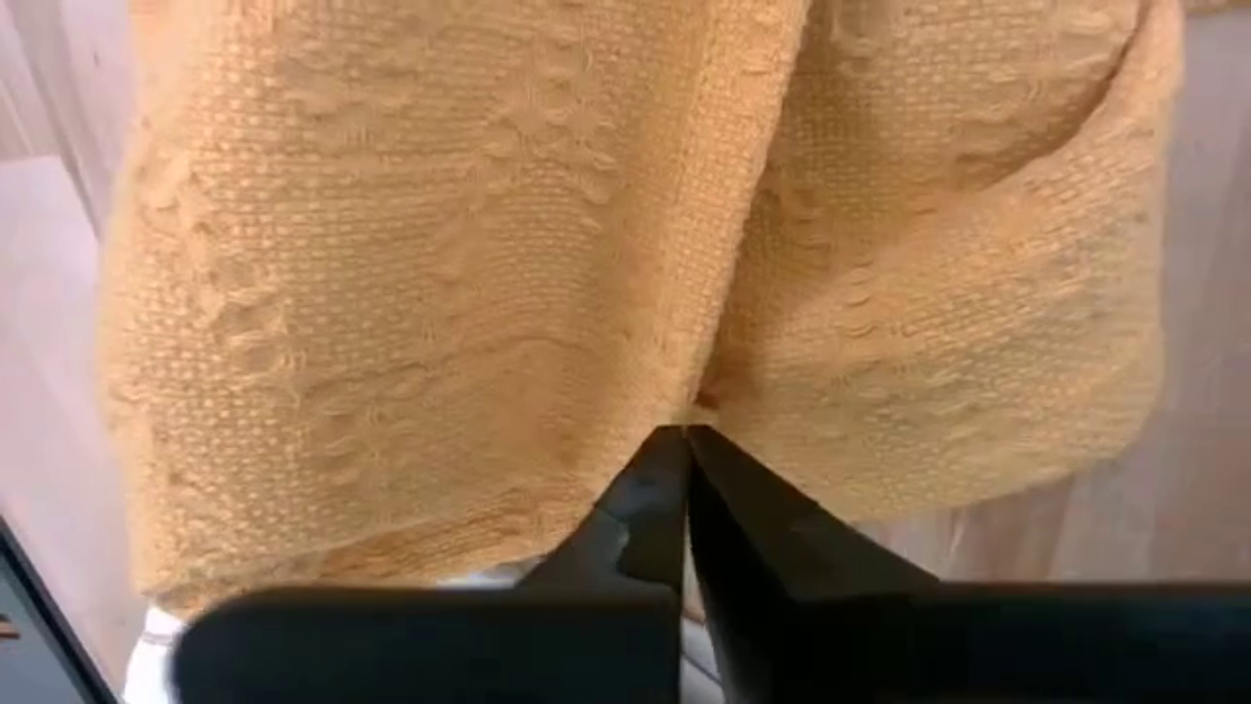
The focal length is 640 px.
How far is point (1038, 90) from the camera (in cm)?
10.2
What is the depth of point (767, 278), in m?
0.12
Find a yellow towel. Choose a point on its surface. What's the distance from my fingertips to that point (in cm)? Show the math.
Where the fingertips would meet: pixel (686, 460), depth ≈ 10.9 cm
Yellow towel: pixel (511, 221), depth ≈ 10.8 cm
Ahead = object depth − fingertip depth = 10.8 − 10.9 = -0.1 cm
Right of the fingertips ≈ -3.0 cm
Down from the fingertips ≈ -4.1 cm
Straight-line distance = √(ahead² + right² + down²) = √((-0.1)² + (-3.0)² + (-4.1)²) = 5.1 cm
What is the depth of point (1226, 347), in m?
0.13
